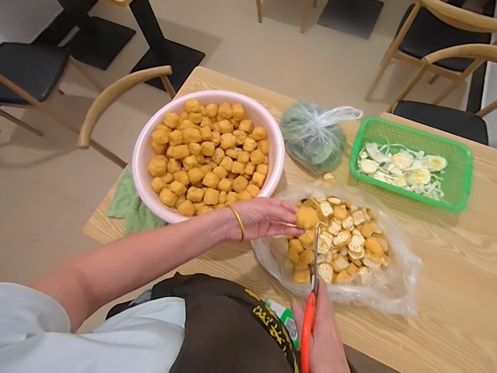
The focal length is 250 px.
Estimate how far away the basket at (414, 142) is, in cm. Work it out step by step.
Endpoints: (352, 144), (472, 184)
Actual size ≈ 32.1 cm
Size in the image = √((472 − 352)² + (184 − 144)²) = 126 px
Distance from the camera = focal length × actual size / size in the image = 250 × 32.1 / 126 = 63.7 cm
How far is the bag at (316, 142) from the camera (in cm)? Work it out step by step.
Endpoints: (281, 116), (362, 116)
Actual size ≈ 20.9 cm
Size in the image = 362 − 281 = 81 px
Distance from the camera = focal length × actual size / size in the image = 250 × 20.9 / 81 = 64.5 cm
